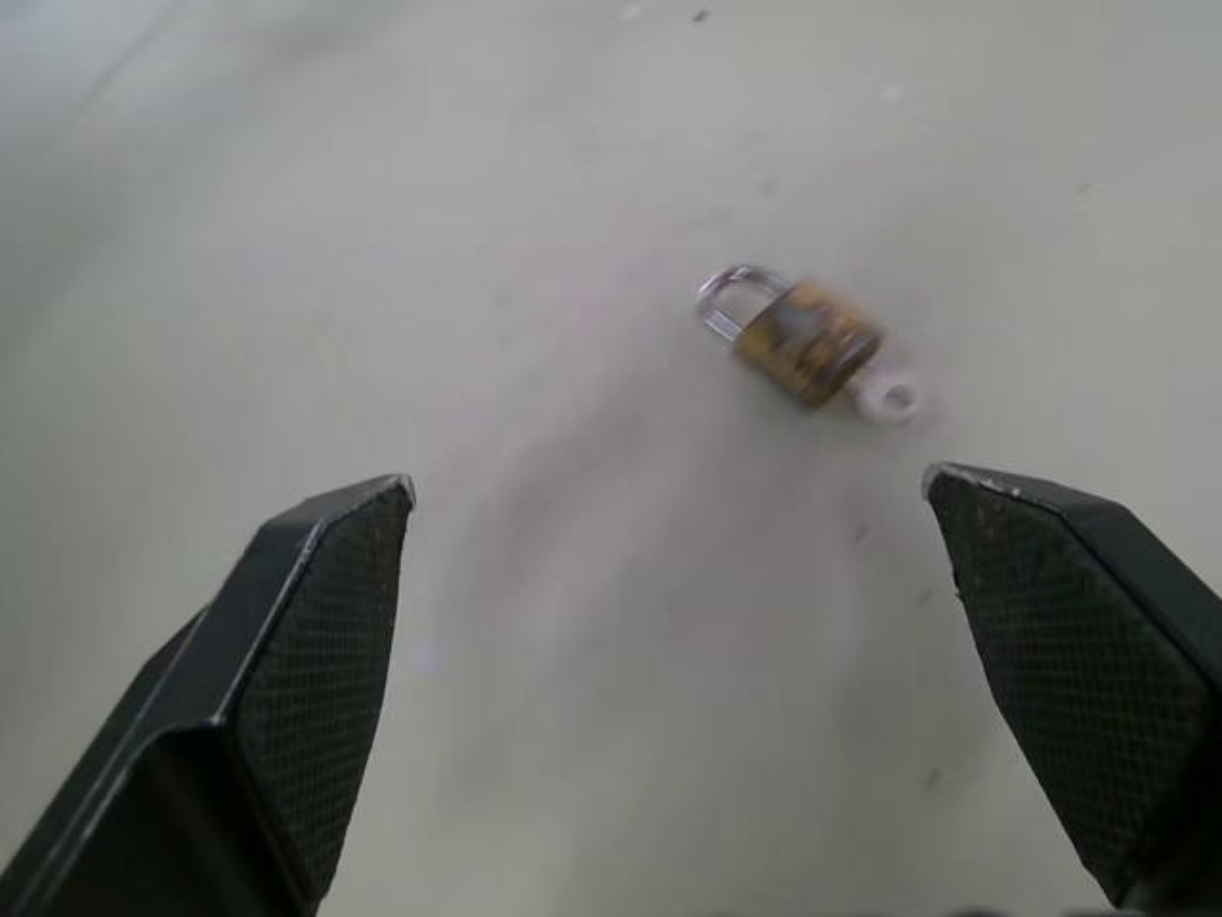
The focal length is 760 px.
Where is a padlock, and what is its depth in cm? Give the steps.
Location: (812, 342)
Edges: (783, 386), (842, 301)
Apparent size = √((842 - 783)² + (386 - 301)²) = 103 px
Actual size ≈ 1.8 cm
Depth = focal length × actual size / apparent size = 760 × 1.8 / 103 = 13.3 cm
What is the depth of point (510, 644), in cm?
12.2
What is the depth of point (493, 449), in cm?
14.6
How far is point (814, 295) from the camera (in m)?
0.14
